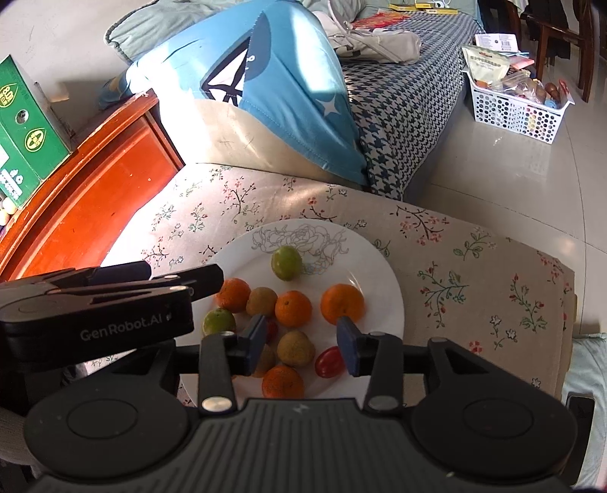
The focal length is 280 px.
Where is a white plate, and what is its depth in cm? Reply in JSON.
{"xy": [336, 255], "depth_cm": 24.8}
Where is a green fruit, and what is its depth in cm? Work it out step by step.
Position in the image: (287, 266)
Endpoints: (277, 249), (296, 276)
Span in pixels = sqrt((296 - 277)^2 + (276 - 249)^2) = 33 px
Real span: about 2.9 cm
Depth = focal length * real span / span in pixels = 280 * 2.9 / 33 = 24.6 cm
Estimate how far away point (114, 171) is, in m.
0.36
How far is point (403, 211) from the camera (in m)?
0.26
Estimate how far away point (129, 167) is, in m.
0.38
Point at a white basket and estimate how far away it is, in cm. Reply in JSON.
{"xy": [519, 115], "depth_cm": 67.5}
